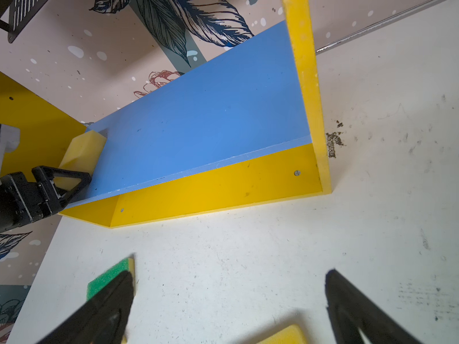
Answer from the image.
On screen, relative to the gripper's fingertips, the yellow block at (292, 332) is lower.
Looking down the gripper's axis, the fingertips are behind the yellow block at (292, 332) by 6 centimetres.
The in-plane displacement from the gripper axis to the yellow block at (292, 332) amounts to 7 centimetres to the right and 17 centimetres down.
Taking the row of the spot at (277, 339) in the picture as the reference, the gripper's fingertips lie above it.
